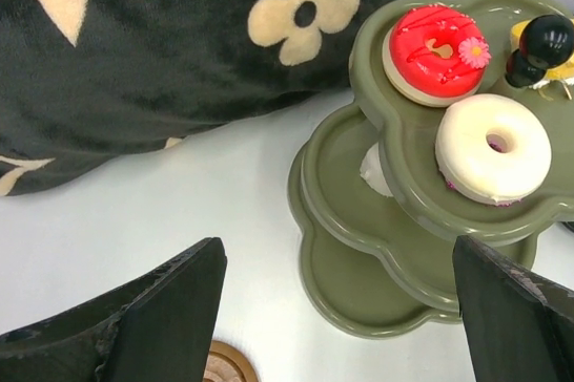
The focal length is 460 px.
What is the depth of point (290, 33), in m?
0.405
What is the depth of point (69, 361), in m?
0.064
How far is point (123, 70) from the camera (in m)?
0.359
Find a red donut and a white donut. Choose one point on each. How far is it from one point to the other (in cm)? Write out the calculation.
Red donut: pixel (434, 54), depth ~ 29.6 cm
White donut: pixel (493, 176), depth ~ 25.2 cm
Offset in the image plane ~ 8.5 cm
Depth offset = 29.6 - 25.2 = 4.4 cm
Distance = sqrt(offset in the image plane**2 + depth offset**2) = sqrt(8.5**2 + 4.4**2) = 9.6 cm
